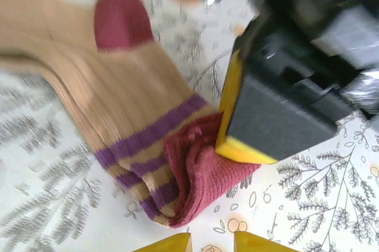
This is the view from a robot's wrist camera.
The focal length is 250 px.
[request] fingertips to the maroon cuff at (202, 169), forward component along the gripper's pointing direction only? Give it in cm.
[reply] ~4.8 cm
